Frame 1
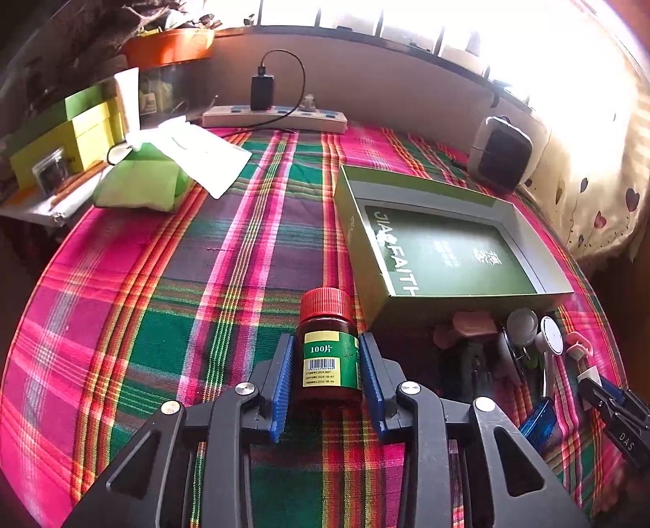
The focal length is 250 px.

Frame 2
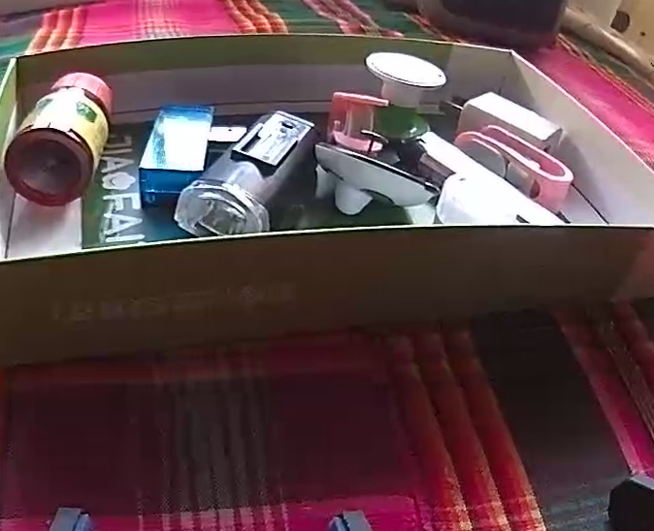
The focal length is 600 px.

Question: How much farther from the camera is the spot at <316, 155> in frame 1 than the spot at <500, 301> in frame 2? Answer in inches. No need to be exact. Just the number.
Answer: 4

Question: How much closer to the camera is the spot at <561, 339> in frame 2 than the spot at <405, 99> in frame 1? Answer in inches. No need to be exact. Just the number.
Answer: 11

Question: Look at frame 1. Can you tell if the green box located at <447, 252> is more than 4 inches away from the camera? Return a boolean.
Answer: True

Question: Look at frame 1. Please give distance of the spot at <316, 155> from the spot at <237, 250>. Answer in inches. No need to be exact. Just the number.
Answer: 7

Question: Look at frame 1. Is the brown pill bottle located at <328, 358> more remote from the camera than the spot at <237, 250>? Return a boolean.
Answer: False

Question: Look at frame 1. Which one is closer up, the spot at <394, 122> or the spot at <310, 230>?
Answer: spot at <310, 230>

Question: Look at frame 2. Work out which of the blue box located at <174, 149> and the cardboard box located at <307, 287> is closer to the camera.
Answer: cardboard box

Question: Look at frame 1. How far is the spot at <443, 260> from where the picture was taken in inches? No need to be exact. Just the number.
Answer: 8

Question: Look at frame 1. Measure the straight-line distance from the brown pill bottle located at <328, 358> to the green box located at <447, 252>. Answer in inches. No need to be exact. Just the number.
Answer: 6

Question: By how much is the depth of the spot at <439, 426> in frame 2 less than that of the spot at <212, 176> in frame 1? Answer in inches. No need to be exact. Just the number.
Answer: 2

